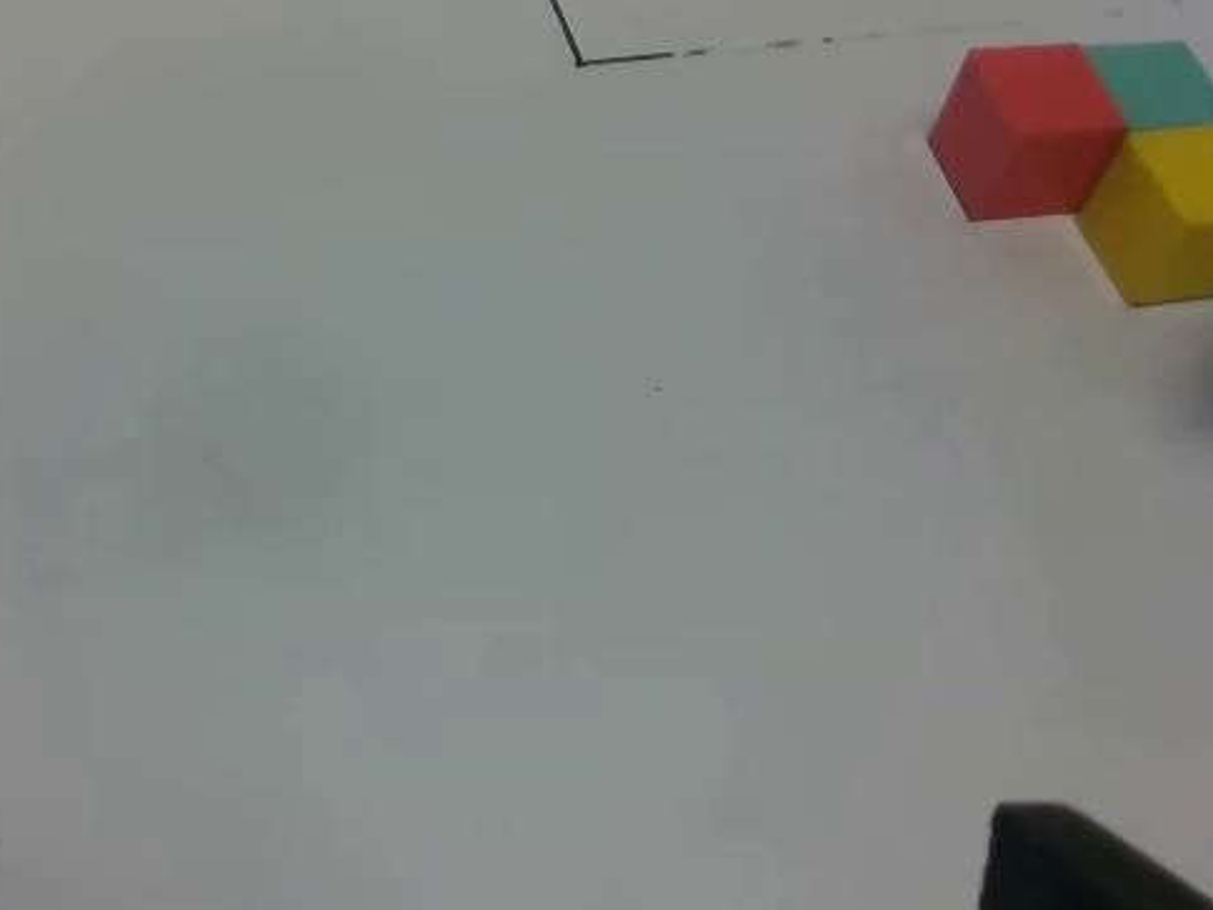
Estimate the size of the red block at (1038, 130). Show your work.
Physical size ≈ 5.9 cm
Edges: (931, 137), (1125, 126)
Apparent size = √((1125 − 931)² + (137 − 126)²) = 194 px
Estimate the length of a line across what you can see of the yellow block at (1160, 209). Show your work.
Physical size ≈ 5.0 cm
Edges: (1160, 131), (1160, 301)
Apparent size = 301 − 131 = 170 px
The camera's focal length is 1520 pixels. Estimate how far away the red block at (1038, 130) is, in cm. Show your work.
Distance = focal length × physical size / apparent size = 1520 × 5.9 / 194 = 46.2 cm
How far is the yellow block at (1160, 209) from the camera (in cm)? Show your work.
Distance = focal length × physical size / apparent size = 1520 × 5.0 / 170 = 44.7 cm
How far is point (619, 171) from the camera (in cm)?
48.2
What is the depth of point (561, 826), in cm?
35.5
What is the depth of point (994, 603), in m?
0.40
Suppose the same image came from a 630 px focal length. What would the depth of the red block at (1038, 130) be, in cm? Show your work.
Distance = focal length × physical size / apparent size = 630 × 5.9 / 194 = 19.2 cm
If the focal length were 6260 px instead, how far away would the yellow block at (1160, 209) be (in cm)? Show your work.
Distance = focal length × physical size / apparent size = 6260 × 5.0 / 170 = 184.1 cm
